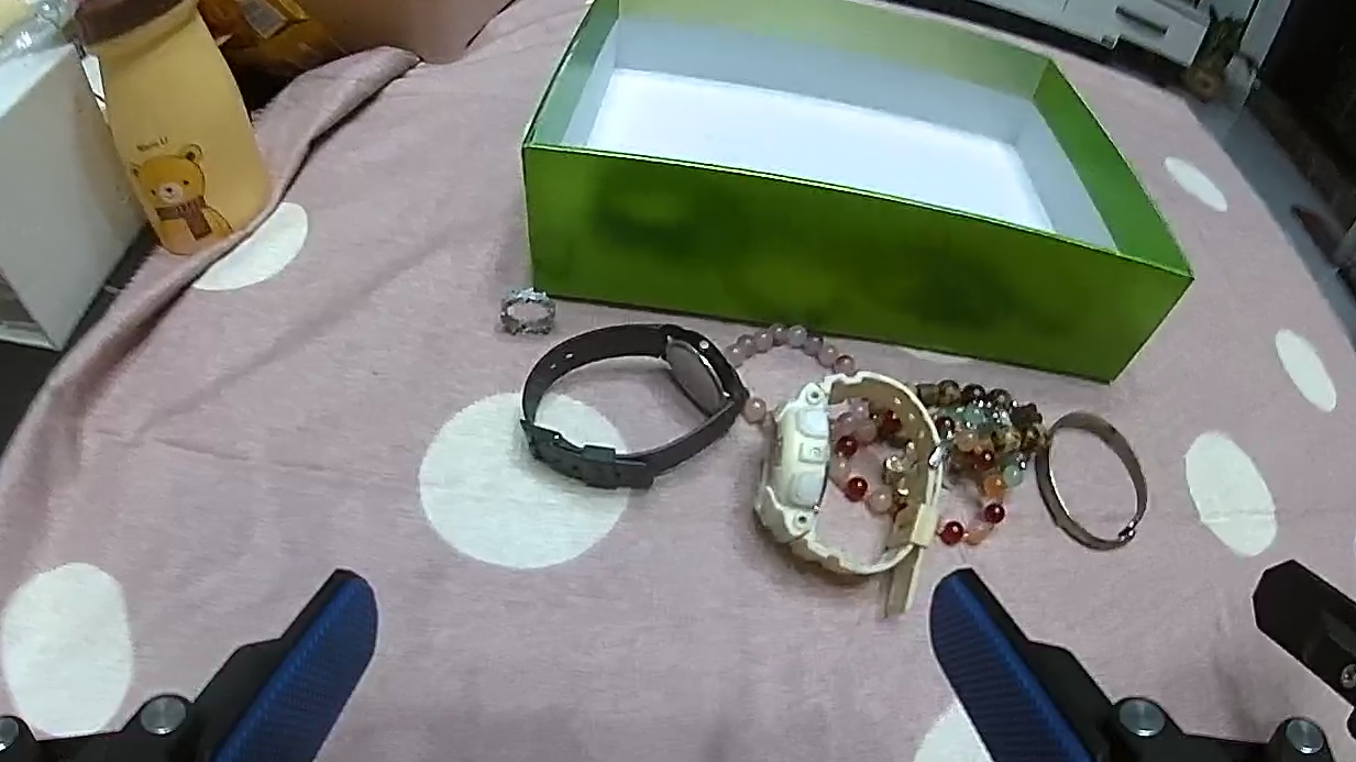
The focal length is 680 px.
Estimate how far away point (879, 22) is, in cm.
34.3
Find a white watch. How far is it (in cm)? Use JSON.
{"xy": [794, 479], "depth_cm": 19.2}
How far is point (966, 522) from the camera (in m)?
0.225
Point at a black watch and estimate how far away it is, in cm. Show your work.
Location: (696, 361)
Opposite edges: (540, 461), (712, 340)
Apparent size = √((712 - 540)² + (461 - 340)²) = 210 px
Real size ≈ 7.0 cm
Distance from the camera = focal length × real size / apparent size = 680 × 7.0 / 210 = 22.7 cm
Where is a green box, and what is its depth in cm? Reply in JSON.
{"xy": [691, 83], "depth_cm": 38.5}
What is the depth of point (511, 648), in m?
0.189
